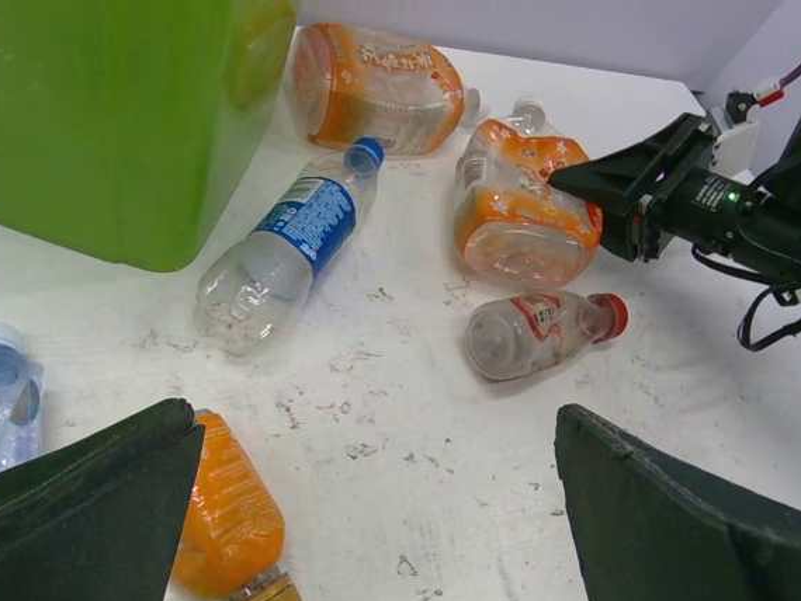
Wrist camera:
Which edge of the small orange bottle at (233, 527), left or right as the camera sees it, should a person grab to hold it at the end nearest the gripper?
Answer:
right
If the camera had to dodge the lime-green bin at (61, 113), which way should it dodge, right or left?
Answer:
right
